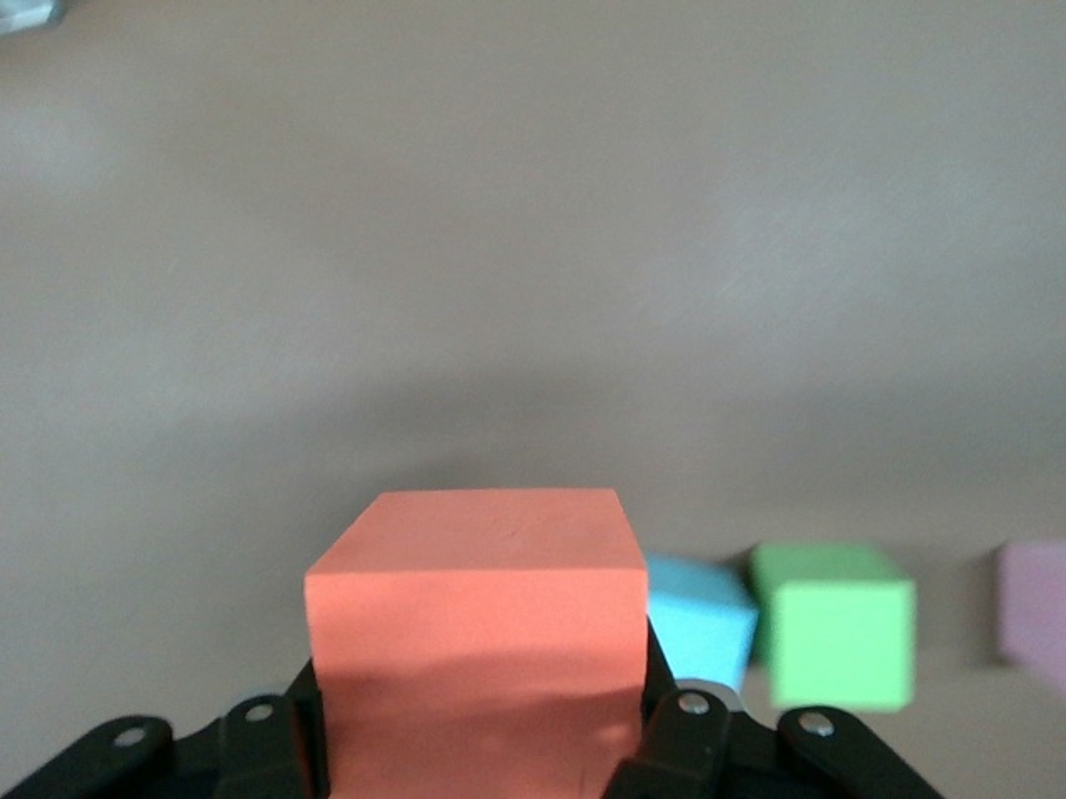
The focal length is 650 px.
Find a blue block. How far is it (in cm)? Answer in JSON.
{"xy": [702, 608], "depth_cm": 30.9}
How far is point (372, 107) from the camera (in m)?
0.356
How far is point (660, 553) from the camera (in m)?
0.366
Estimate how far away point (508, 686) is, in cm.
11.7
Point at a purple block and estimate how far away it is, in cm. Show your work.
Location: (1030, 565)
Edge pixels: (1031, 541), (1031, 668)
Size in pixels = 668 − 541 = 127 px
Real size ≈ 6.5 cm
Depth = focal length × real size ÷ size in pixels = 650 × 6.5 ÷ 127 = 33.3 cm
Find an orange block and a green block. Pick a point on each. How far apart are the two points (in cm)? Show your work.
Orange block: pixel (478, 616), depth ≈ 11.6 cm
Green block: pixel (838, 600), depth ≈ 29.9 cm
Gap across the image ≈ 16.1 cm
Depth gap = 29.9 − 11.6 = 18.3 cm
Distance = √(gap across the image² + depth gap²) = √(16.1² + 18.3²) = 24.4 cm
